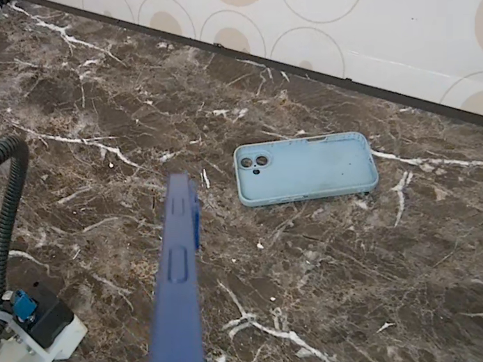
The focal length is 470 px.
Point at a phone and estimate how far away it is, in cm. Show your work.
Position in the image: (298, 168)
Endpoints: (236, 177), (372, 160)
Apparent size = √((372 − 236)² + (177 − 160)²) = 137 px
Actual size ≈ 15.0 cm
Depth = focal length × actual size ÷ apparent size = 470 × 15.0 ÷ 137 = 51.5 cm
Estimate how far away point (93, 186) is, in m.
0.55
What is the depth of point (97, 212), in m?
0.53
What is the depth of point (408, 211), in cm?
47.8
